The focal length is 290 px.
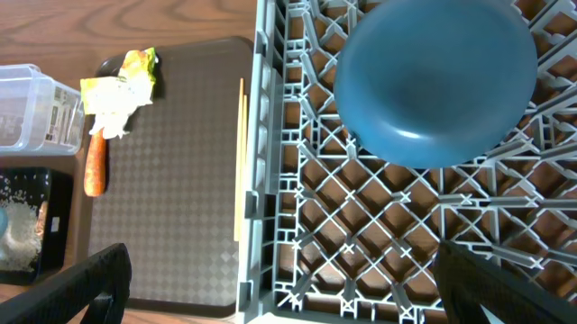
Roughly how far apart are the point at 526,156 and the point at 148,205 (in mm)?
511

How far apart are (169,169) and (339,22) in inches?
13.15

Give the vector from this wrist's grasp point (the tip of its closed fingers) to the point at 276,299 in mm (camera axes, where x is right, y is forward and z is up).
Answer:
(-12, 281, -144)

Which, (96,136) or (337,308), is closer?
(337,308)

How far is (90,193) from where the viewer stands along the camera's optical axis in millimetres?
467

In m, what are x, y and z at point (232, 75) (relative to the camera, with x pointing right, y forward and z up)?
(-0.083, 0.454, 0.133)

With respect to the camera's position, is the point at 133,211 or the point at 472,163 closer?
the point at 472,163

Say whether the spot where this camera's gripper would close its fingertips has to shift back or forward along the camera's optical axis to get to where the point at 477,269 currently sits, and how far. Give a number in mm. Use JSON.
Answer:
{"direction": "back", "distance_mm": 21}

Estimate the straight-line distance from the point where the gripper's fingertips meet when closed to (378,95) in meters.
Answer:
0.233

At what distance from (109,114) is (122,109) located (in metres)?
0.024

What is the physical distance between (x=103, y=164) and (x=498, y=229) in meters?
0.564

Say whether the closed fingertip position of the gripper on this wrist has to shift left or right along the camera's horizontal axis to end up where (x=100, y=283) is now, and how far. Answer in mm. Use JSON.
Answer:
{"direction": "left", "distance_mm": 49}

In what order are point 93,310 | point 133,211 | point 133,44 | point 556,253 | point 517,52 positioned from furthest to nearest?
1. point 133,44
2. point 133,211
3. point 556,253
4. point 517,52
5. point 93,310

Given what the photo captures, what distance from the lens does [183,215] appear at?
0.438m

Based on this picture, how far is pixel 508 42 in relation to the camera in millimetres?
259

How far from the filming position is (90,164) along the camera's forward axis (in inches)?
18.50

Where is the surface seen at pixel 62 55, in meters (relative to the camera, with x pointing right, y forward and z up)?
(-0.431, 0.559, 0.204)

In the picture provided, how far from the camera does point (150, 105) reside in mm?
484

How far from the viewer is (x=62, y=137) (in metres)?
0.474

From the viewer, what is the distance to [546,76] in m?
0.333

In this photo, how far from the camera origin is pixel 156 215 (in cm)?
44.9

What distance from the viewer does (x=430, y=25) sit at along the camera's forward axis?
0.278m

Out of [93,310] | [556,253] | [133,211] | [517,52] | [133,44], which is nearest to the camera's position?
[93,310]

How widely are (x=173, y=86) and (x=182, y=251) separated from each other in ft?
0.859

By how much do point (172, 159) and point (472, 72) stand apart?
405 mm

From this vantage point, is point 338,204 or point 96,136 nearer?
point 338,204

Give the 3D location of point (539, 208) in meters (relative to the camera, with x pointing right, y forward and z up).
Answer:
(0.278, 0.317, -0.052)
